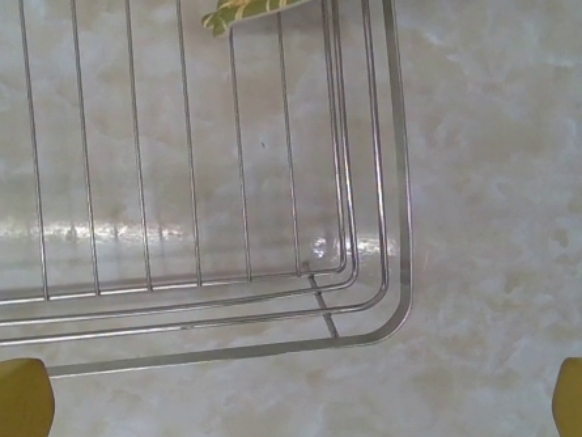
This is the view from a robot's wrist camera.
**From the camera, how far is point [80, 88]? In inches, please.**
Roughly 12.7 in.

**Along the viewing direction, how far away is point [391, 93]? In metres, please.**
Maybe 0.333 m.

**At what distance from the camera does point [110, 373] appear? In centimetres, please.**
Somewhere near 33.5 cm.

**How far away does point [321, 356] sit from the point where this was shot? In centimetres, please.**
About 34.6 cm.

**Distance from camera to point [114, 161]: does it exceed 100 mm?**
yes

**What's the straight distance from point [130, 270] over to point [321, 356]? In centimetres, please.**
approx 13.6 cm

